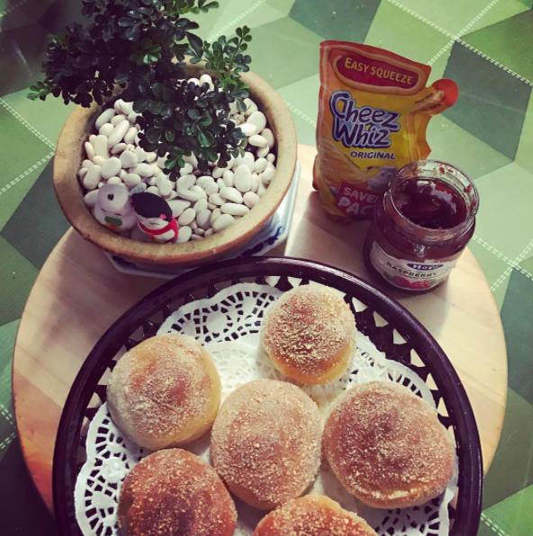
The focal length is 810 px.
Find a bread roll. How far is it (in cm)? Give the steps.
Position in the image: (388, 446)
Edges: (338, 401), (440, 493)
Span in the image = √((440 − 338)² + (493 − 401)²) = 137 px
Actual span ≈ 8.5 cm
Distance = focal length × actual span ÷ span in the image = 810 × 8.5 ÷ 137 = 50.3 cm
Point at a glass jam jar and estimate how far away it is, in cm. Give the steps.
Position in the image: (421, 226)
Edges: (390, 288), (451, 165)
Span in the image = √((451 − 390)² + (288 − 165)²) = 137 px
Actual span ≈ 9.4 cm
Distance = focal length × actual span ÷ span in the image = 810 × 9.4 ÷ 137 = 55.6 cm
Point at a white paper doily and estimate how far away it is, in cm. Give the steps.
Position in the image: (237, 370)
Edges: (96, 415), (434, 405)
Span in the image = √((434 − 96)² + (415 − 405)²) = 338 px
Actual span ≈ 22.5 cm
Distance = focal length × actual span ÷ span in the image = 810 × 22.5 ÷ 338 = 53.9 cm
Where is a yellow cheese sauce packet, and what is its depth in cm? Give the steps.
Position in the image: (371, 123)
Edges: (340, 217), (392, 53)
Span in the image = √((392 − 340)² + (217 − 53)²) = 172 px
Actual span ≈ 11.6 cm
Distance = focal length × actual span ÷ span in the image = 810 × 11.6 ÷ 172 = 54.6 cm
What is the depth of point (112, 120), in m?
0.603
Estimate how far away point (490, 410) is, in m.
0.560
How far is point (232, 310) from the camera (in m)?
0.566
